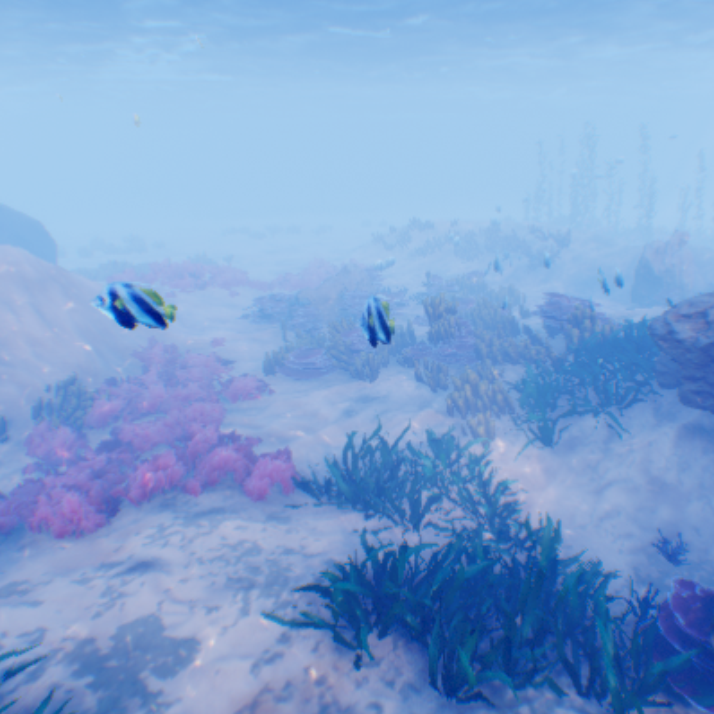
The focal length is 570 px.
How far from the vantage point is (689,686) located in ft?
20.7

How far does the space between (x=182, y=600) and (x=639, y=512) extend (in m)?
7.35

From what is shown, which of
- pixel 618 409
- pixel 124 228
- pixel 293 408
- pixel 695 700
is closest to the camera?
pixel 695 700

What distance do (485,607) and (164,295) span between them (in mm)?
19841

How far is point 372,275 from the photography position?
79.6 ft

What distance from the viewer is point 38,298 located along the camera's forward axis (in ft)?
51.8

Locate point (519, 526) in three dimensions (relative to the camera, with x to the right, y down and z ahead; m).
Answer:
(2.83, 2.92, 9.69)

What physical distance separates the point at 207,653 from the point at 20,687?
5.92 feet

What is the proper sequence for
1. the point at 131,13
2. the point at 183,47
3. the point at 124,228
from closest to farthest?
the point at 131,13
the point at 183,47
the point at 124,228

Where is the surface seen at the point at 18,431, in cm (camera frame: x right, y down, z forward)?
(-747, 166, 1372)

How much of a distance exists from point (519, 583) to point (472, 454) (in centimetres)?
371

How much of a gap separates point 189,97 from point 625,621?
6746 centimetres

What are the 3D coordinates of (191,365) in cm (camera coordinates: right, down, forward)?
(-467, 23, 1710)

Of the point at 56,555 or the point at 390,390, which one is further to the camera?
the point at 390,390

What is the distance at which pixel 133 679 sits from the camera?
654cm

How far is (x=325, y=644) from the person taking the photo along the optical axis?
271 inches

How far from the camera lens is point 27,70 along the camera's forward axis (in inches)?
1766

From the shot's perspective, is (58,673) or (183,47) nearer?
(58,673)

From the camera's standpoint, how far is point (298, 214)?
69.2 meters

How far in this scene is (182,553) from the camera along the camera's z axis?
27.9 ft

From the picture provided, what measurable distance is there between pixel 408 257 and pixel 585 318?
20.2 metres

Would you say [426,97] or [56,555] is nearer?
[56,555]

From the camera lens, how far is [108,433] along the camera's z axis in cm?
1410
